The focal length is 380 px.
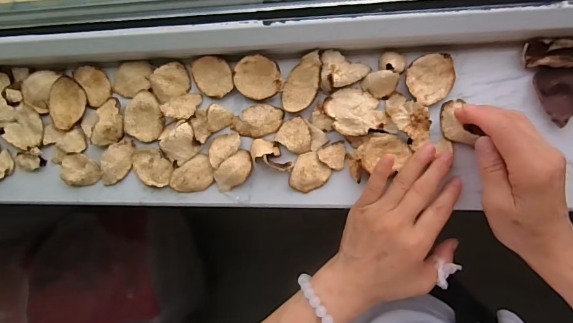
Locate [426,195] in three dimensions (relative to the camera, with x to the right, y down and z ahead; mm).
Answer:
(122, 29, 329)

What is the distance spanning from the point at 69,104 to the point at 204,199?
7.56 inches

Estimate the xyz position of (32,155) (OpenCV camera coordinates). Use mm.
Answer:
(-285, -7, 426)

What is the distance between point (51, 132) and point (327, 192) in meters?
0.317

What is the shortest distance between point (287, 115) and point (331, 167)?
0.070 m

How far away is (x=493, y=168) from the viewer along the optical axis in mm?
302

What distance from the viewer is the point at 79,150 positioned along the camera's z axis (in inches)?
16.69

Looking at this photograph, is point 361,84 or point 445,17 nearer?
point 445,17

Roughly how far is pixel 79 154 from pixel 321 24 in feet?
0.955

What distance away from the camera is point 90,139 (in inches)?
16.50

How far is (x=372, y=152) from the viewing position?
14.30 inches

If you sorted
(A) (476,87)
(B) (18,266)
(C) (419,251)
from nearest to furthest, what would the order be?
(C) (419,251) → (A) (476,87) → (B) (18,266)

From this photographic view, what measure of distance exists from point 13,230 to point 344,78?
0.913m

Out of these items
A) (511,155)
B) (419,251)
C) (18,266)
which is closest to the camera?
(511,155)

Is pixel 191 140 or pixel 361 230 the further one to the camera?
pixel 191 140

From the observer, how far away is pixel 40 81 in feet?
1.397

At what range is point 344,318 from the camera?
0.345 meters

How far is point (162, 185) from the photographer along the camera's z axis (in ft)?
1.322

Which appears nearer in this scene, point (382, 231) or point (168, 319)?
point (382, 231)

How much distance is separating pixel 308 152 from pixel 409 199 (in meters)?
0.107

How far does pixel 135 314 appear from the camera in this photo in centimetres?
87.3

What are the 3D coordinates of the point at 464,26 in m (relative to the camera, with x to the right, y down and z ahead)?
(0.160, -0.121, 0.340)

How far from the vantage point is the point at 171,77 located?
1.321ft
